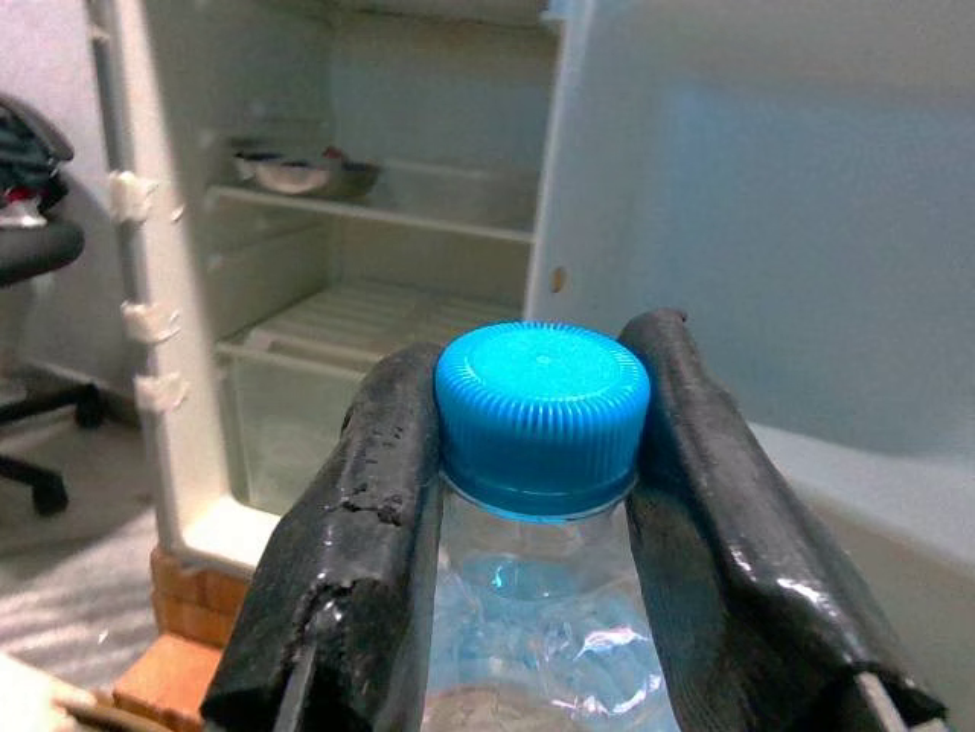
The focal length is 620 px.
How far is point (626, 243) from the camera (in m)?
0.362
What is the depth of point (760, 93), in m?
0.297
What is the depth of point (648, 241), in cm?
36.8
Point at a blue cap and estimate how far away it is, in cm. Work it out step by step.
Pixel: (541, 407)
Opposite edges: (438, 408), (641, 433)
Size in pixels = √((641 − 438)² + (433 − 408)²) = 205 px
True size ≈ 2.6 cm
Depth = focal length × true size / size in pixels = 620 × 2.6 / 205 = 7.9 cm
